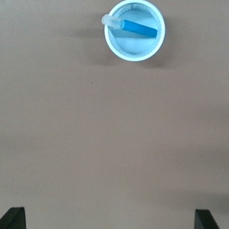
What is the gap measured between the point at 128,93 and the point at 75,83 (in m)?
0.102

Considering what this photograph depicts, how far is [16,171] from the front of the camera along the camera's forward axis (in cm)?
61.2

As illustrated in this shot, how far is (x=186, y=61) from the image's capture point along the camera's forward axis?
525mm

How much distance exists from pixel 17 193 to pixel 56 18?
37.2 cm

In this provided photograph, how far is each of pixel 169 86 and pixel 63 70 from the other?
0.203 metres

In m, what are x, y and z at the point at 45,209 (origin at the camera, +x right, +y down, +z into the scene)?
(-0.147, 0.204, 0.630)

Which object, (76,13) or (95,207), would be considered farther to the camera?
(95,207)

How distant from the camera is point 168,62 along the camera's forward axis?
529 mm

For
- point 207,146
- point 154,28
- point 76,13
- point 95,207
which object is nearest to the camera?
point 154,28

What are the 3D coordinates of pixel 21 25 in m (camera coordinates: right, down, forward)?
(-0.168, -0.162, 0.533)

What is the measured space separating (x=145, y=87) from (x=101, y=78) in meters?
0.085

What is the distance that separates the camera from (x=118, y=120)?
0.565m

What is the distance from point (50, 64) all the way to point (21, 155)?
198mm

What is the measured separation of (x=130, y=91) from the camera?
548 millimetres

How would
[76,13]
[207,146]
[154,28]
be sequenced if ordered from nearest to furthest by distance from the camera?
[154,28]
[76,13]
[207,146]

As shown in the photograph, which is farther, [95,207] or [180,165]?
[95,207]

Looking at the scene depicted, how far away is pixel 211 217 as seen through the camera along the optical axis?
0.133m

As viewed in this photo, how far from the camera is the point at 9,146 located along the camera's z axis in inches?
23.54

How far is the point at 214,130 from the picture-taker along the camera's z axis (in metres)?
0.555

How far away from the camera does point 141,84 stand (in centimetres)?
54.3

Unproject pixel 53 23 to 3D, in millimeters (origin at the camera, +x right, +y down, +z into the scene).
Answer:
(-111, -166, 528)

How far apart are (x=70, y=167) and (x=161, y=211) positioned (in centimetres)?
21.4

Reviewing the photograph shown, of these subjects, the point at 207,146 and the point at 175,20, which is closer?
the point at 175,20
